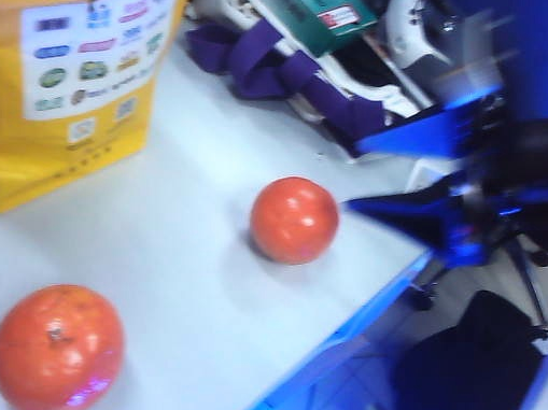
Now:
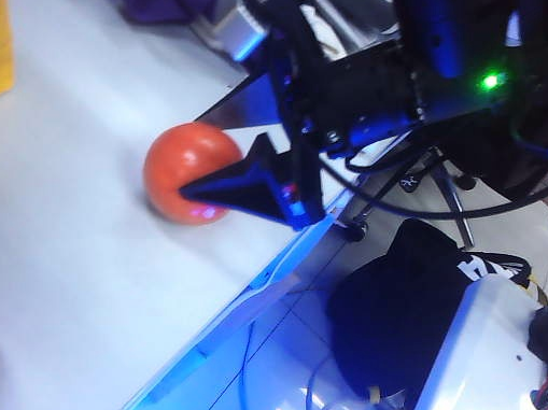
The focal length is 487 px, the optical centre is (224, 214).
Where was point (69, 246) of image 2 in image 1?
[184, 282]
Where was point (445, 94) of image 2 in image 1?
moved
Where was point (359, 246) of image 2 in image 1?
[426, 316]
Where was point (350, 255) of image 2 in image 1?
[417, 324]
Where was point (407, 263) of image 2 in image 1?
[479, 336]
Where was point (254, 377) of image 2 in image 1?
out of view
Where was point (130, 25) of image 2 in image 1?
[237, 99]
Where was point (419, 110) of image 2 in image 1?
moved
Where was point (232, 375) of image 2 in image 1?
out of view
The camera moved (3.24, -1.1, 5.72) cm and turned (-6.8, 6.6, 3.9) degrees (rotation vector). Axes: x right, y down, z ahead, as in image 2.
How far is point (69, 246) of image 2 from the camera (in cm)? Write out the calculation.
Same point in image 1: (184, 282)
Lens distortion: small
Corrected for the turn = (184, 282) rotated by (6.8, -6.6, -3.9) degrees = (130, 229)
Disparity in x = 130 - 69 = 61 px
Pixels from centre = 130 - 224 = -94 px
Depth = (focal length * move right - pixels from centre * move ahead) / disparity = (487 * 3.24 - (-94) * 5.72) / 61 = (1577.88 - (-537.68)) / 61 = 2115.56 / 61 = 34.7 cm
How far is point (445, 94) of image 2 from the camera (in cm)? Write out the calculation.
Same point in image 1: it moved, so can't triangulate
Depth: about 27.3 cm
